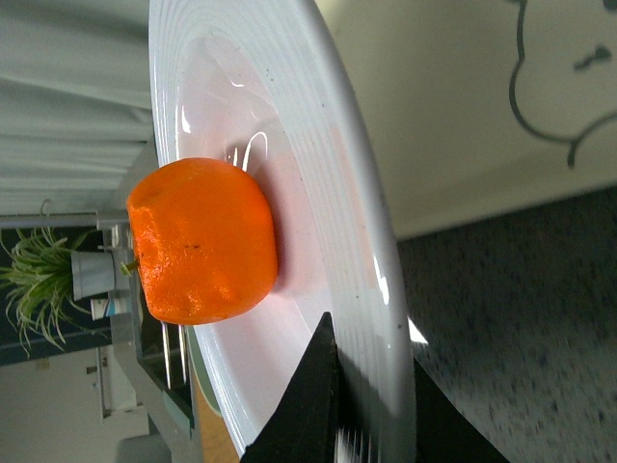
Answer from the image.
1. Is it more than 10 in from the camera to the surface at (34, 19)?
Yes
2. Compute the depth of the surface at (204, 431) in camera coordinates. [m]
Approximately 0.566 m.
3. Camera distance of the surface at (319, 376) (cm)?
7.4 cm, roughly.
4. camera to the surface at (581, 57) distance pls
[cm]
Estimated at 12.7 cm.
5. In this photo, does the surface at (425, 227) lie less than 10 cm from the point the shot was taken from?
No
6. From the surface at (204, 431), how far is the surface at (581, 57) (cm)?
It's about 61.3 cm.
